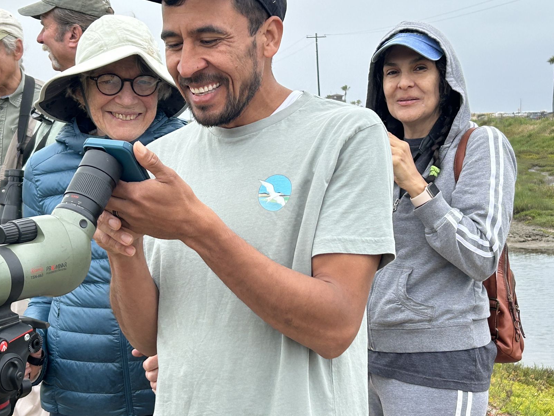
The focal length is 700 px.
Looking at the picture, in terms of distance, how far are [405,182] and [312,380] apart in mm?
1021

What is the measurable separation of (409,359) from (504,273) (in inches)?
20.6

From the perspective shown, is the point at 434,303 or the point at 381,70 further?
the point at 381,70

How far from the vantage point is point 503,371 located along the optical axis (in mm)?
7957

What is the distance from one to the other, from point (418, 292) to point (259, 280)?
1.13 meters

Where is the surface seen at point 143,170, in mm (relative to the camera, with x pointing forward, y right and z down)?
(1356, -258, -73)

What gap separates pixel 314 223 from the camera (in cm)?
147

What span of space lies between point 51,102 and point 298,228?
1372mm

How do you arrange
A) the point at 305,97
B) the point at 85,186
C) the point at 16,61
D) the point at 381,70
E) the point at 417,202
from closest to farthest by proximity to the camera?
the point at 85,186
the point at 305,97
the point at 417,202
the point at 381,70
the point at 16,61

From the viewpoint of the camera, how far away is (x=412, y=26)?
2631 mm

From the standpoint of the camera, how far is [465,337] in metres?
2.32

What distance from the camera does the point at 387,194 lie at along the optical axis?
58.5 inches

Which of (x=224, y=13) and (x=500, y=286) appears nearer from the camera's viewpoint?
(x=224, y=13)

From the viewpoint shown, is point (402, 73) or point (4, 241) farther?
point (402, 73)

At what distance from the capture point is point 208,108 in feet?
5.19

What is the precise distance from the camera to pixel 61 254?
4.57ft

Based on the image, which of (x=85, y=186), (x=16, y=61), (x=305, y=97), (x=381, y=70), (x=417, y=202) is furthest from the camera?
(x=16, y=61)

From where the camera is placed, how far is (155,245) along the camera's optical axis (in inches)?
67.5

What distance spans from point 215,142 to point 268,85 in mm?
182

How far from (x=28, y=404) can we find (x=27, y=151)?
4.45 ft

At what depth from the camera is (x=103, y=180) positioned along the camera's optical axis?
51.7 inches

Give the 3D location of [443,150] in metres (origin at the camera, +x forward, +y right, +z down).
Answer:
(2.53, 0.59, -0.20)

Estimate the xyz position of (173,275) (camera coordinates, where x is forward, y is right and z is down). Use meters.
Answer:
(1.64, -0.24, 0.16)
